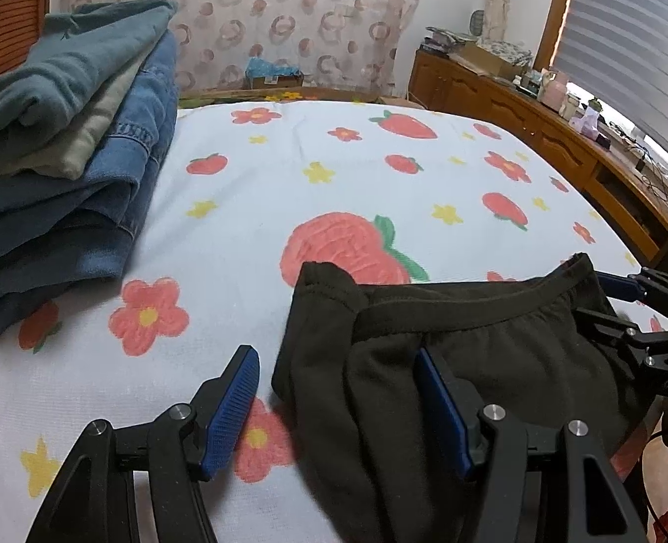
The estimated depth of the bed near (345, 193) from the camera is 225 millimeters.
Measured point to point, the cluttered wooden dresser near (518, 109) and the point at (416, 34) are 1053 millimeters apart.
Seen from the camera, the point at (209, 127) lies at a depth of 279 millimeters.
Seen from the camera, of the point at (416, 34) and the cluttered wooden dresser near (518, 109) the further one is the point at (416, 34).
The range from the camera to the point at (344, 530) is 85 millimeters.
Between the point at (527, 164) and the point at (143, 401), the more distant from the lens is the point at (527, 164).
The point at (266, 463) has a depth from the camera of 101 millimeters.
